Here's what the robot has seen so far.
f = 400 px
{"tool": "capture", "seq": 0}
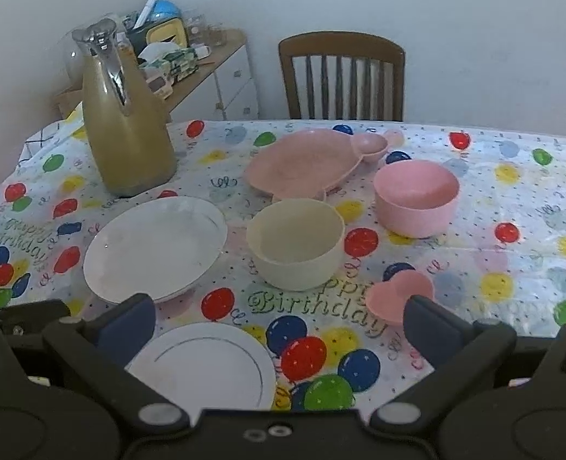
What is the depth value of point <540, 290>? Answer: 0.404 metres
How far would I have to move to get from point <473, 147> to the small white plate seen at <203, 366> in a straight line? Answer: 0.559 metres
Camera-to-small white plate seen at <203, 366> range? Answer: 0.401 metres
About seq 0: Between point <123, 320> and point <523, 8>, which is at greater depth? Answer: point <523, 8>
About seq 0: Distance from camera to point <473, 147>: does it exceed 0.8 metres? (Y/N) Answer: N
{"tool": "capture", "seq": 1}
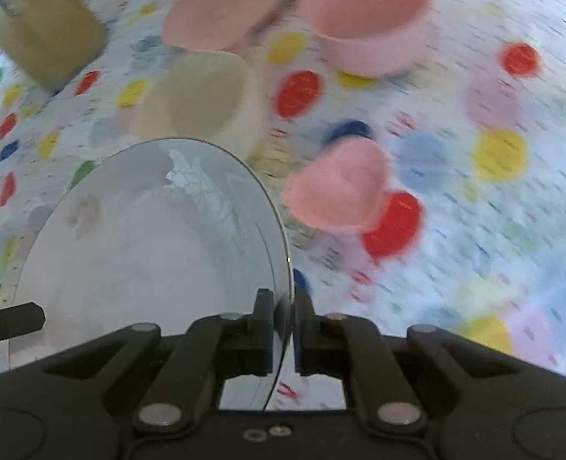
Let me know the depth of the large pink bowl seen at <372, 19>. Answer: 0.330 metres
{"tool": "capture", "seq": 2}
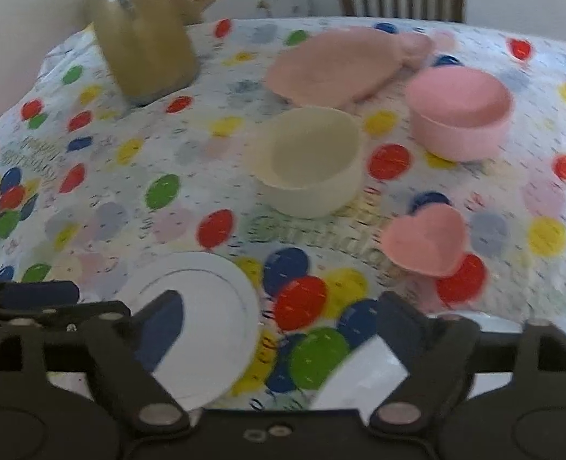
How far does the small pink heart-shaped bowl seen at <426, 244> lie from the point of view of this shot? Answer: 0.342 metres
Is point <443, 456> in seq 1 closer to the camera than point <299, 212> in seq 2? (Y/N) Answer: Y
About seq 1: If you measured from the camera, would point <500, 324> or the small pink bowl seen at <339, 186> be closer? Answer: point <500, 324>
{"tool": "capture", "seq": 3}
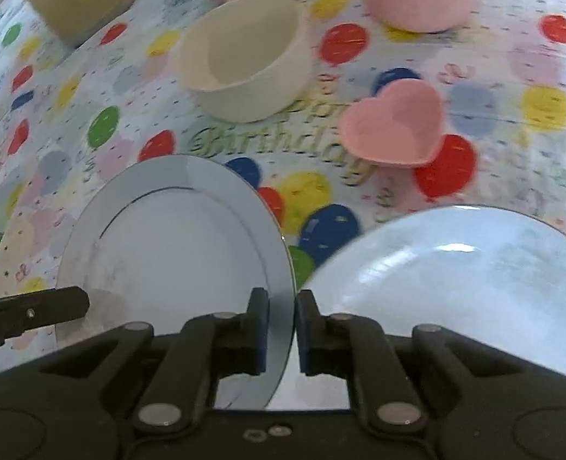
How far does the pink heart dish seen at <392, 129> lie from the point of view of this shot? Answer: 0.278 metres
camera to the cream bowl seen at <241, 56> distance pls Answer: 0.331 metres
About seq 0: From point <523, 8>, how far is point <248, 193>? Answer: 1.147 metres
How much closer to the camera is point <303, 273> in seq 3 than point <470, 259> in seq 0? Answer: 0.199 metres
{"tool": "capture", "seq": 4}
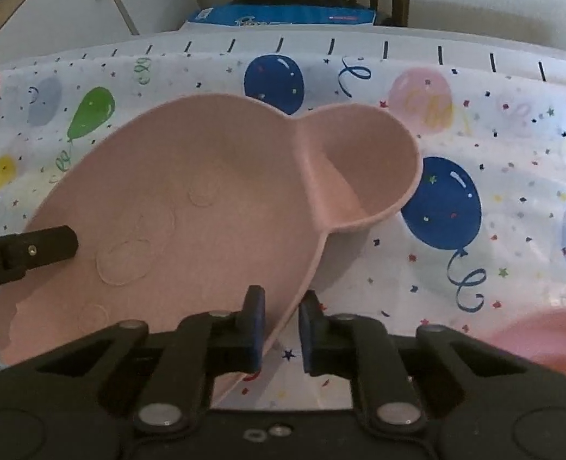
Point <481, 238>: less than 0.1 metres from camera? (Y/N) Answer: N
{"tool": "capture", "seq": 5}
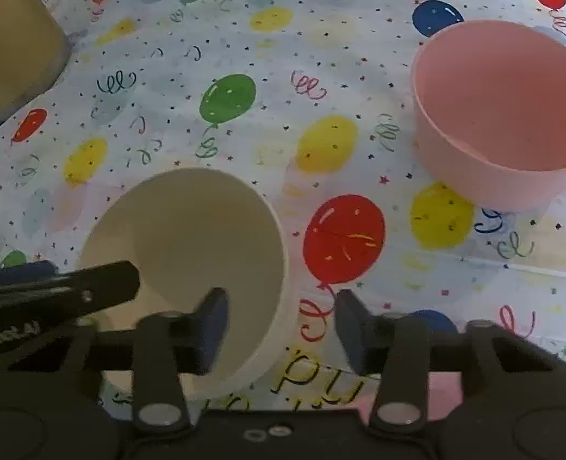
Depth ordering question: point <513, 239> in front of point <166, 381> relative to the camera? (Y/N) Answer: N
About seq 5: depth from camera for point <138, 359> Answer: 0.074 metres
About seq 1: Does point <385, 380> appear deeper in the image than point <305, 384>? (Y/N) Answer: N
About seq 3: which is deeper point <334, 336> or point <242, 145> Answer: point <242, 145>
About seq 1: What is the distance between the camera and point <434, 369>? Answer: 0.073 metres
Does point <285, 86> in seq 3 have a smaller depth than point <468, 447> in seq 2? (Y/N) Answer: N
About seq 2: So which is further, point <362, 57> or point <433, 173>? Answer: point <362, 57>
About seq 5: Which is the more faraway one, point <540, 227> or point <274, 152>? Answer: point <274, 152>
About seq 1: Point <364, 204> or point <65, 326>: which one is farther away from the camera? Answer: point <364, 204>
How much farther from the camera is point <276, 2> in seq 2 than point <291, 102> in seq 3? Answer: 0.747 metres
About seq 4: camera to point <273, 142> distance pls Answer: 0.190 metres
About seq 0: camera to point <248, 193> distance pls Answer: 0.625 metres
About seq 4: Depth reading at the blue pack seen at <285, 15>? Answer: 0.784 metres
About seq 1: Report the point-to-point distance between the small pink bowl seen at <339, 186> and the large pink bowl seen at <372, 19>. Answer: 0.170 metres
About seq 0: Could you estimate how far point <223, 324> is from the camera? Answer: 0.432 metres
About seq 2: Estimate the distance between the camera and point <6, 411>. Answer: 0.050 metres
